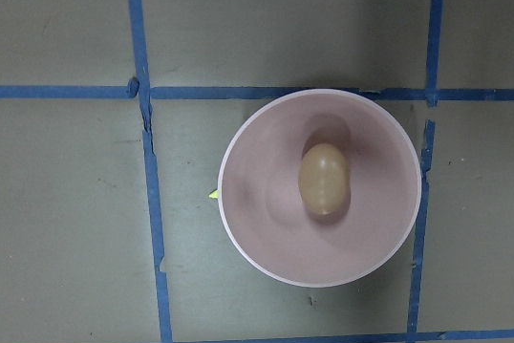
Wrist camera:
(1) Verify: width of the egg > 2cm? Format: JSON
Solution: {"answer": true}
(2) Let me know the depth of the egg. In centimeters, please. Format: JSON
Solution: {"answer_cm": 35}
